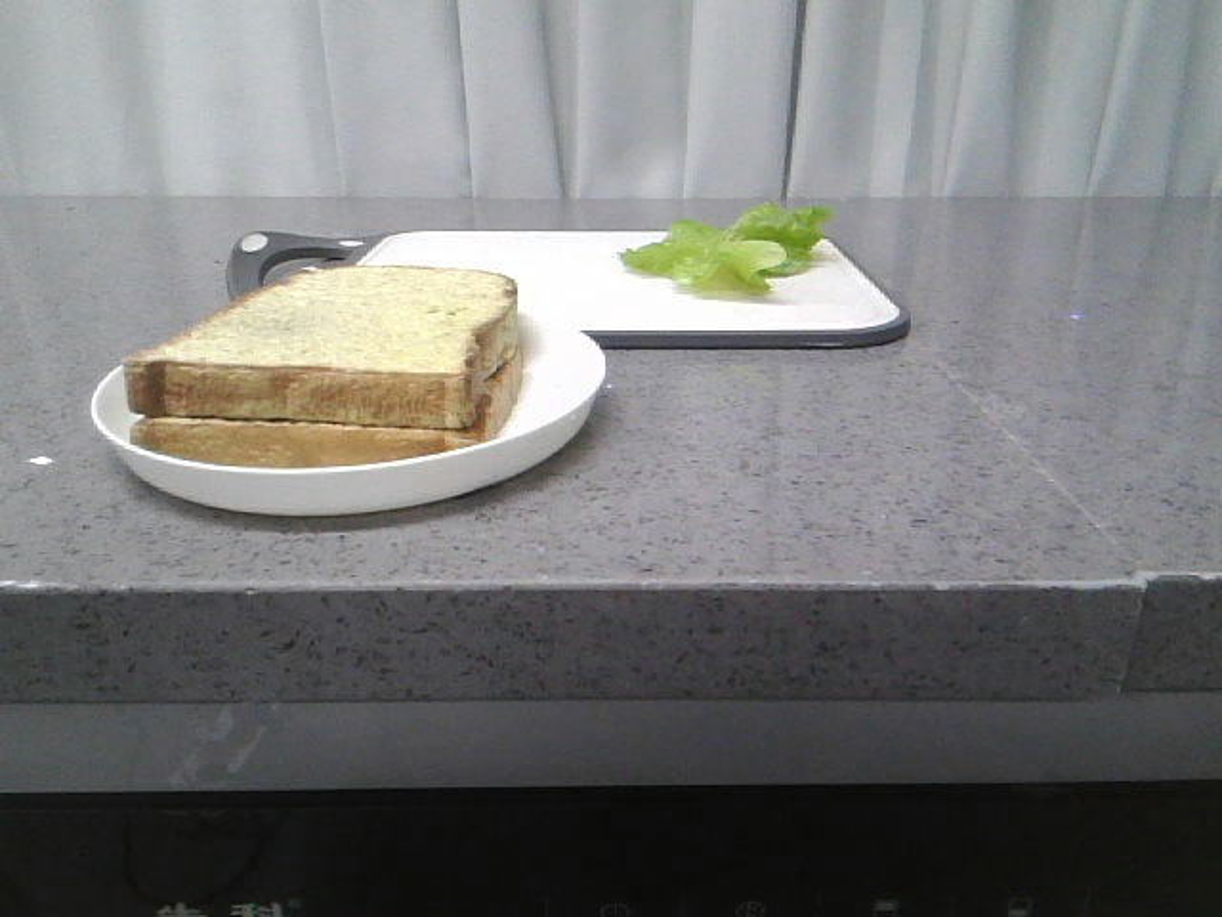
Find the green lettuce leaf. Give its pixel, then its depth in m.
(770, 235), 0.553 m
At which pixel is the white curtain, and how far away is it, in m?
(102, 100), 0.818 m
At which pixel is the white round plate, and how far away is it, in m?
(562, 375), 0.398 m
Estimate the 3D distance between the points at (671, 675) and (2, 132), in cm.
85.5
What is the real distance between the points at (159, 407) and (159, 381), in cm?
0.9
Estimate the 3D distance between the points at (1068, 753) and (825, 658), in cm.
10.6
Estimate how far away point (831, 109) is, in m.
0.814
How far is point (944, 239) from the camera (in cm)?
86.4
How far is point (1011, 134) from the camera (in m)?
0.851
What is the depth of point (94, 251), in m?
0.869
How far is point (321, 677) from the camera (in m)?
0.268
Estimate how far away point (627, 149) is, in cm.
83.7
